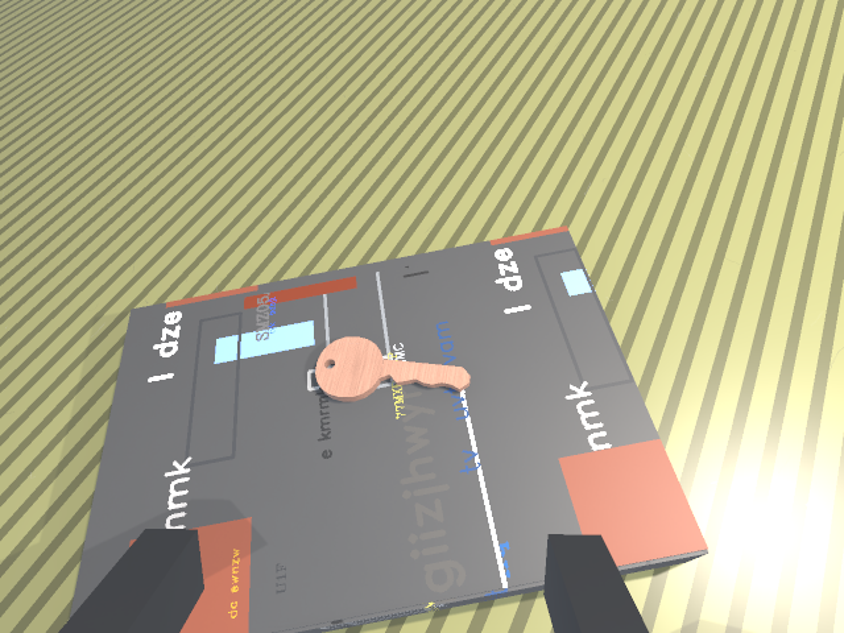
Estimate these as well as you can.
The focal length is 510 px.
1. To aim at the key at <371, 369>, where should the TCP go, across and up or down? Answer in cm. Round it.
Left 1cm, up 0cm.
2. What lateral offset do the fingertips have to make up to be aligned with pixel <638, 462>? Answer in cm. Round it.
Right 8cm.
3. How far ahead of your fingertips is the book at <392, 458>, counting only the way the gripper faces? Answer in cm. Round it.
Approximately 7cm.
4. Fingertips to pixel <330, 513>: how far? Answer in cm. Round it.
Approximately 7cm.
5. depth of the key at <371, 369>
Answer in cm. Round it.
Approximately 18cm.
